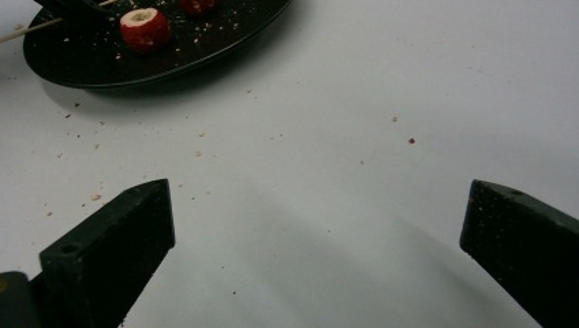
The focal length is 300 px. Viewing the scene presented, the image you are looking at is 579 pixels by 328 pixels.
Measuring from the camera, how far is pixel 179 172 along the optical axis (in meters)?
0.151

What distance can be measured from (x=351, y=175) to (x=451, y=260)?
5.1 cm

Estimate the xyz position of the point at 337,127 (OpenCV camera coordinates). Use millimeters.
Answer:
(25, -18, 152)

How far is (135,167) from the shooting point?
15.7 centimetres

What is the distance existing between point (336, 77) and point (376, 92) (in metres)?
0.026

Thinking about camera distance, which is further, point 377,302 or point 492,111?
point 492,111

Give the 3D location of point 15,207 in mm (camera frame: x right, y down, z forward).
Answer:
(-142, 23, 154)

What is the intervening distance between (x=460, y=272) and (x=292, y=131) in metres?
0.095

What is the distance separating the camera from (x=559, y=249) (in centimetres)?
6.0

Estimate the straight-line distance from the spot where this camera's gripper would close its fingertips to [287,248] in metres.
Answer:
0.030

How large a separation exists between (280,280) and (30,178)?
6.05 inches

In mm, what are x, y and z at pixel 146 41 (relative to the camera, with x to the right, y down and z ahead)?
(-91, -78, 189)

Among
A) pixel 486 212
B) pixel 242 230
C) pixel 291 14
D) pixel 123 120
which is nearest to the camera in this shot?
pixel 486 212

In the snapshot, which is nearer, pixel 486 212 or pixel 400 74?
pixel 486 212

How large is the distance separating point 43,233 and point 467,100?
220 millimetres

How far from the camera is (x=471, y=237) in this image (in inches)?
3.25

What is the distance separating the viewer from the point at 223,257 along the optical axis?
0.402 ft

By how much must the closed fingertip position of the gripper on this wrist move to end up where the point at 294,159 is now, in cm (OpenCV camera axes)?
(-0.6, -0.9, 3.3)

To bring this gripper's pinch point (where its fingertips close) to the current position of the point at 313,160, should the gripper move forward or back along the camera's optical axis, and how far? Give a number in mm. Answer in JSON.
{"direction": "forward", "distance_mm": 31}

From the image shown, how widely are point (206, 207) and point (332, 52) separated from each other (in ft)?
0.400

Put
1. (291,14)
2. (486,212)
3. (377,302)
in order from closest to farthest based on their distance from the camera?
(486,212) < (377,302) < (291,14)

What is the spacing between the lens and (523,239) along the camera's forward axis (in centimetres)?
6.7

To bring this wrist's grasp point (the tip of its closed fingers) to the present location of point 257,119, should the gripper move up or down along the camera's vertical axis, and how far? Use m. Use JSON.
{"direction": "up", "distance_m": 0.031}

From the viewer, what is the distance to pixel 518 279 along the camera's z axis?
0.070m

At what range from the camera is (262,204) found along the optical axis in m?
0.134

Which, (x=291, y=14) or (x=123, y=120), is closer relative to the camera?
(x=123, y=120)

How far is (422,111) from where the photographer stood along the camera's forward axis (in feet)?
0.492
